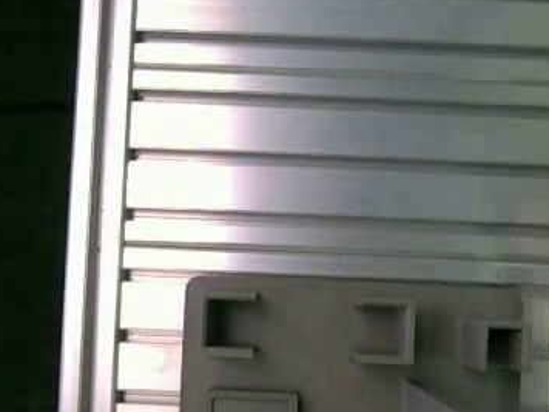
**Question:** What is the distance between the camera and the spot at pixel (461, 206)? Give it in m. Number only.
**Answer:** 0.402

**Question:** I need to know: is the spot at pixel (423, 281) over 0.21 metres from the camera?
**Answer:** Yep.

**Question:** Give me the direct distance from the spot at pixel (165, 168) to the spot at pixel (361, 329). Give it in m. Number only.
**Answer:** 0.165

**Question:** Depth reading at the spot at pixel (509, 244)? Give it in m. Number only.
**Answer:** 0.398

**Question:** distance between the spot at pixel (461, 206) and the spot at pixel (518, 300)? Give it in m. Number only.
**Answer:** 0.071

**Question:** Please tell me the depth of the spot at pixel (518, 300) as seen from the camera. Give it in m. Number only.
**Answer:** 0.389

**Question:** What's the depth of the spot at pixel (538, 175) in this frame? Give it in m. Number only.
**Answer:** 0.405

**Question:** Camera-to-spot at pixel (361, 329) range? Give it in m. Number only.
**Answer:** 0.384

